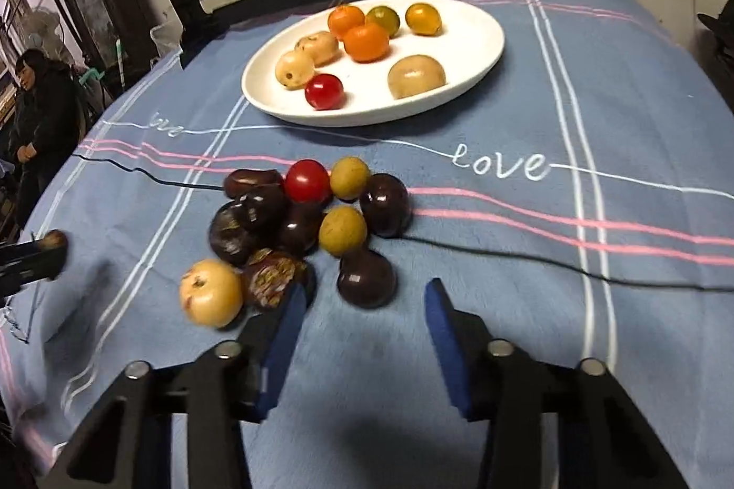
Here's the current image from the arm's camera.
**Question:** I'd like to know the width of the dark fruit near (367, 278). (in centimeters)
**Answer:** That'd be about 3.2 centimeters.

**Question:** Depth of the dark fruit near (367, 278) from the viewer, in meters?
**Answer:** That's 0.151 meters.

